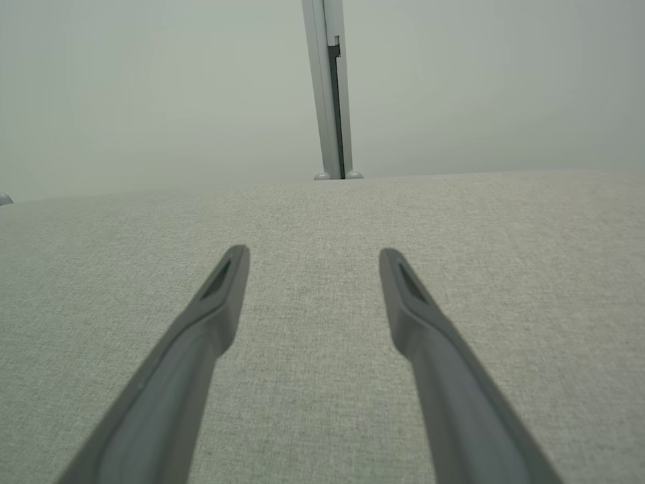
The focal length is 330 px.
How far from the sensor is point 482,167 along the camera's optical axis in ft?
2.15

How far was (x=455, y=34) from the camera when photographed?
53.5cm

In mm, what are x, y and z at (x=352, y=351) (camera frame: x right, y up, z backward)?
(18, -67, -202)

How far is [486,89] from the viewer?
0.57 metres

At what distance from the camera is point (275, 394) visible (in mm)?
187

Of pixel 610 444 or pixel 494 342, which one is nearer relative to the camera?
pixel 610 444

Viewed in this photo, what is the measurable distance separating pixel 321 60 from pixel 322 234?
0.43m

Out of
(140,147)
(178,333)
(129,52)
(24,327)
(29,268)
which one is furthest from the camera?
(140,147)

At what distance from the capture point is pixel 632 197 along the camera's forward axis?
0.31 meters

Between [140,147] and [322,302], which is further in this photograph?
[140,147]

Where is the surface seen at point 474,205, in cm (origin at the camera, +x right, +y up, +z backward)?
(15.1, 3.7, -32.7)

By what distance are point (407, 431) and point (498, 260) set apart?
0.499 feet

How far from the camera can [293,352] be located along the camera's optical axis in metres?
0.21

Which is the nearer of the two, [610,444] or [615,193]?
[610,444]

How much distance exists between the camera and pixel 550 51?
0.52 metres

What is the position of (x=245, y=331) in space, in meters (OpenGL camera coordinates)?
(-0.052, -0.061, -0.222)

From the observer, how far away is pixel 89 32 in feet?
2.04

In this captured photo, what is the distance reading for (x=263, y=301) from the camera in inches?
9.57

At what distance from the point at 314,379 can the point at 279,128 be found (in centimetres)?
58.6

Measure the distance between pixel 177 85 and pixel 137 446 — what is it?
2.464 feet

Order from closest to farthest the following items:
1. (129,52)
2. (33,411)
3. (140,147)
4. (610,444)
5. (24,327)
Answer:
(610,444), (33,411), (24,327), (129,52), (140,147)

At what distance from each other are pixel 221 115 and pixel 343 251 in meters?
0.54

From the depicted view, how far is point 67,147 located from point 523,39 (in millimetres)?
1002
